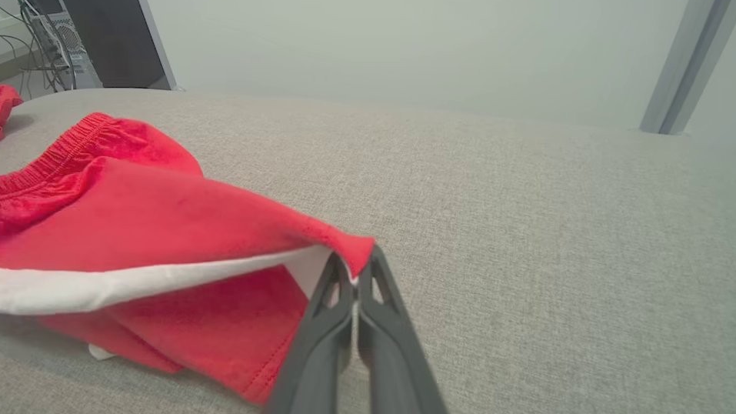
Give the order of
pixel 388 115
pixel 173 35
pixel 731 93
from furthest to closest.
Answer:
pixel 173 35
pixel 731 93
pixel 388 115

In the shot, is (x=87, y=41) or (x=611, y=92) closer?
(x=611, y=92)

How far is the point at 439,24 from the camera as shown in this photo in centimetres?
62.6

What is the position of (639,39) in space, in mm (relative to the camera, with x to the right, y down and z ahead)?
(381, -235, 551)

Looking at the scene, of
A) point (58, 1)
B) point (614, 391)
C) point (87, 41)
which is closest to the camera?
point (614, 391)

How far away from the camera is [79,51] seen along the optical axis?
1285mm

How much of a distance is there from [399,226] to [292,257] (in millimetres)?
128

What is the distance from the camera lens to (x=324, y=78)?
750 millimetres

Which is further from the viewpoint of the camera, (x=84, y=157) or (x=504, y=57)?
(x=504, y=57)

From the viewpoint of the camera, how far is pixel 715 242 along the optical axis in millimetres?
225

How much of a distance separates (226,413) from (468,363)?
108mm

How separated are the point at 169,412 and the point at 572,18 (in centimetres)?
66.2

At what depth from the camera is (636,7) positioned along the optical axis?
0.53 meters

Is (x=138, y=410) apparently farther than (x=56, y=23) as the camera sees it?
No

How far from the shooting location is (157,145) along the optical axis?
28.8 centimetres

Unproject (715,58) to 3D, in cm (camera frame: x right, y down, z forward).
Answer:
(47.5, -20.4, 53.1)

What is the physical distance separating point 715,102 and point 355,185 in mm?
601

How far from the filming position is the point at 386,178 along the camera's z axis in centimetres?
28.8

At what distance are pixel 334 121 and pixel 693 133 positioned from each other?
0.57m

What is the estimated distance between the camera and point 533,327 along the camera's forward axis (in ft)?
0.59

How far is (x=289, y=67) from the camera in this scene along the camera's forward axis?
761 millimetres

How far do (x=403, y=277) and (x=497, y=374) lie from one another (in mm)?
67

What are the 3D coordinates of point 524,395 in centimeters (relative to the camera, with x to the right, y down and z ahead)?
(6.5, 7.9, 15.7)
